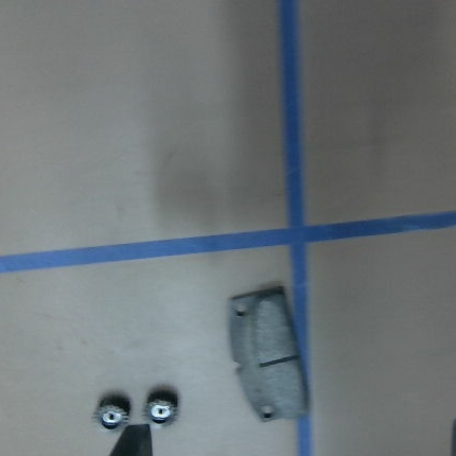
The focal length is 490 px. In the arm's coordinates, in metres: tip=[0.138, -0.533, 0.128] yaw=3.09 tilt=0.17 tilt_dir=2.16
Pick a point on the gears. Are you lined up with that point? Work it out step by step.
Gears: at (162, 408)
Spot straight below the gripper: (259, 296)
Offset right in the image ≈ -0.063 m
Offset up in the image ≈ -0.074 m
Image right, in the arm's axes = (cos(yaw), sin(yaw)) = (cos(3.09), sin(3.09)) = (-0.999, 0.052)
Image up, in the arm's axes = (-sin(yaw), cos(yaw)) = (-0.052, -0.999)
Move = offset right × image right + offset up × image up = -0.063 × (-0.999, 0.052) + (-0.074) × (-0.052, -0.999) = (0.067, 0.071) m
New position = tip + move = (0.138, -0.533) + (0.067, 0.071) = (0.205, -0.462) m
Length of the move = √(0.067² + 0.071²) = 0.098 m
Lined up (within 0.02 m)? 0.098 ≥ 0.02, so no
